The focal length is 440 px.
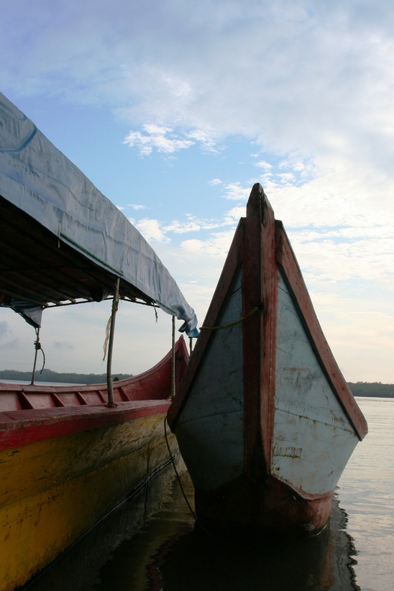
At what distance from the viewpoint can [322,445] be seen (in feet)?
14.5

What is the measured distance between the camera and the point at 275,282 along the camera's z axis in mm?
4115

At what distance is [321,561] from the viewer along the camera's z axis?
13.7ft

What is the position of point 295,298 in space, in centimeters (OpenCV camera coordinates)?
(95, 3, 426)

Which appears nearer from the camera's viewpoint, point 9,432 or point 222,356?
point 9,432

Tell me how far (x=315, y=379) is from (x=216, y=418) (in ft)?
3.48

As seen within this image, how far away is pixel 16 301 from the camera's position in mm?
7111

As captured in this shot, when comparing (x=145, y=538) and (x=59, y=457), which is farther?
(x=145, y=538)

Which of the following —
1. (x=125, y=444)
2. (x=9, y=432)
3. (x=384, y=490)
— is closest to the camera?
(x=9, y=432)

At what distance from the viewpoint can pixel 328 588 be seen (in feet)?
11.8

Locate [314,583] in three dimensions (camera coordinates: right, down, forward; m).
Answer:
(1.00, 2.45, 3.66)

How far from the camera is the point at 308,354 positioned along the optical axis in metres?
4.35

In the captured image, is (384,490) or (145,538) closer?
(145,538)

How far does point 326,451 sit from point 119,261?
2901mm

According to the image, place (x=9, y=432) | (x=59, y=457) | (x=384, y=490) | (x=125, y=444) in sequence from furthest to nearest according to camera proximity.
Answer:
(x=384, y=490), (x=125, y=444), (x=59, y=457), (x=9, y=432)

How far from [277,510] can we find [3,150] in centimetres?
383

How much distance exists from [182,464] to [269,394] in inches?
263

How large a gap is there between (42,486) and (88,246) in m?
2.05

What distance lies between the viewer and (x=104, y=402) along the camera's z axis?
7402 mm

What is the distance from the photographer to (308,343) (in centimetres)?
436

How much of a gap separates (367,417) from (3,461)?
26580 mm

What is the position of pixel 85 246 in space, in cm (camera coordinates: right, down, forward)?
(-97, -43, 391)

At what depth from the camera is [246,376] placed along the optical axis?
13.1ft
